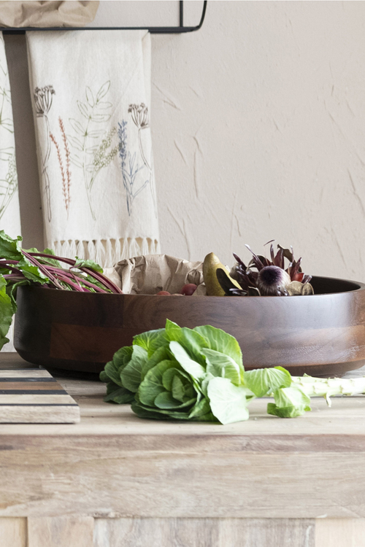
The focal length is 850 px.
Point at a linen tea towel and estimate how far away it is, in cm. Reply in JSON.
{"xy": [95, 142], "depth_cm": 131.3}
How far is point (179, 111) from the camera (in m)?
1.393
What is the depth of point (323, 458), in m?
0.667
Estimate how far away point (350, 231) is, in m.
1.426
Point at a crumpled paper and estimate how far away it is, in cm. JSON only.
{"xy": [156, 274], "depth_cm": 94.6}
